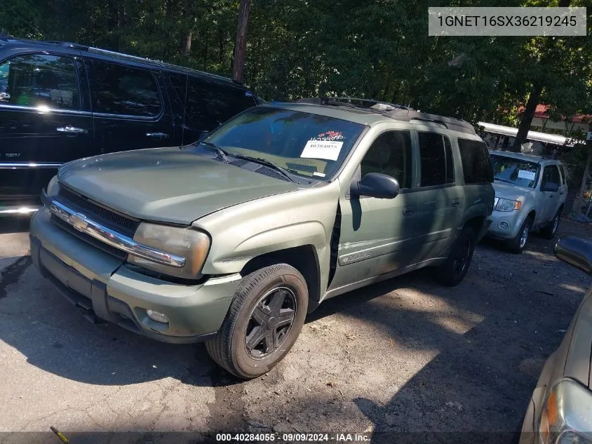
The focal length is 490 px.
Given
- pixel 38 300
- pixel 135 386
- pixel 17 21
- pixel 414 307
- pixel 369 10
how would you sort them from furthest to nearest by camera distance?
pixel 17 21, pixel 369 10, pixel 414 307, pixel 38 300, pixel 135 386

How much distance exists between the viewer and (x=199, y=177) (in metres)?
3.43

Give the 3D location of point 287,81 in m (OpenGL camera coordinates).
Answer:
(-0.21, 3.66, -12.77)

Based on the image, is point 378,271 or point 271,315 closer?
point 271,315

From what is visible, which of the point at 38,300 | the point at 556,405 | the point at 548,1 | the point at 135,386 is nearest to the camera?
the point at 556,405

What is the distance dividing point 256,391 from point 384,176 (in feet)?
5.75

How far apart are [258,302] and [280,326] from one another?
15.2 inches

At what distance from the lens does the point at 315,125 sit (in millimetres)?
4152

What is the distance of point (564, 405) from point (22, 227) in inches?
218

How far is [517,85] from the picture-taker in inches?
483

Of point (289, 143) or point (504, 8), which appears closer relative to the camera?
point (289, 143)

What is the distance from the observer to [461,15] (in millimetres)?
10638

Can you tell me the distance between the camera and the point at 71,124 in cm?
529

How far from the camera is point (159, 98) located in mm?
6095

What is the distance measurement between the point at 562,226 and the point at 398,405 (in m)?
10.7

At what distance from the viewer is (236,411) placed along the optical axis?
118 inches

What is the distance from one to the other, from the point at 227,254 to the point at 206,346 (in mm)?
680

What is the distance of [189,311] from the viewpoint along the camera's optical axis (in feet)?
9.04

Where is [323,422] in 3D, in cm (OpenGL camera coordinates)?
(17, -124, -304)

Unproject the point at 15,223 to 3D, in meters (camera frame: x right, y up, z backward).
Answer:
(-3.22, -0.02, -5.62)

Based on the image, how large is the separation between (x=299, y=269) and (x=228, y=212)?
0.91 meters

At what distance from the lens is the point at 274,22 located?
1780cm

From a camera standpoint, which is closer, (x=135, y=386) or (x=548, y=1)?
(x=135, y=386)
